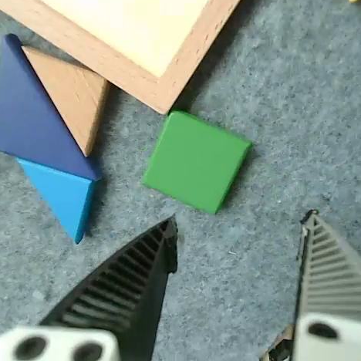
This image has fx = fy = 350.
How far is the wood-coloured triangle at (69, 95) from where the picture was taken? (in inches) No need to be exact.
5

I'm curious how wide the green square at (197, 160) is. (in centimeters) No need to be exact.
3

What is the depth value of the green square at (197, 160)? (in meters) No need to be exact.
0.14

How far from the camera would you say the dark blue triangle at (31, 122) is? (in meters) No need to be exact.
0.14

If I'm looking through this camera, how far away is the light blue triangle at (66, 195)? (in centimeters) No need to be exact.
15

